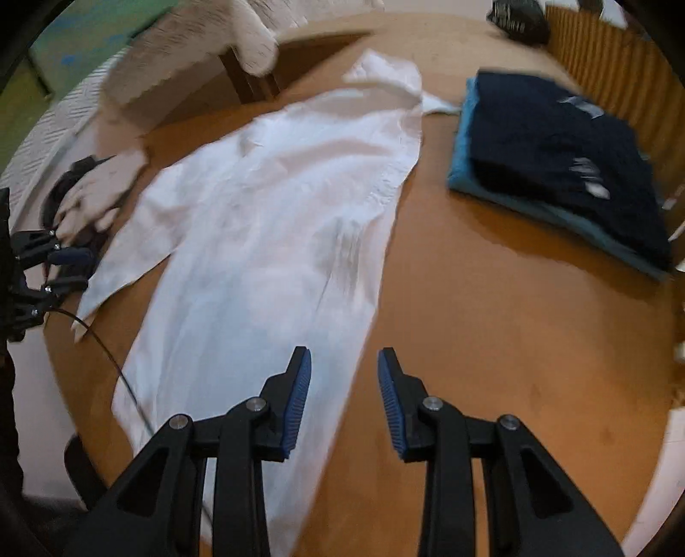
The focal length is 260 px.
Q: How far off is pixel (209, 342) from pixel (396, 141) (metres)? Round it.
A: about 0.32 metres
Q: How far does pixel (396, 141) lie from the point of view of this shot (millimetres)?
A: about 294 millimetres
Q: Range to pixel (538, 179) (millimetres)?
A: about 170 millimetres
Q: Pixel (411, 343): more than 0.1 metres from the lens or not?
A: yes
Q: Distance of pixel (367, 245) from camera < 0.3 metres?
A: yes
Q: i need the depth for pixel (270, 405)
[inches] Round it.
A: about 3 inches
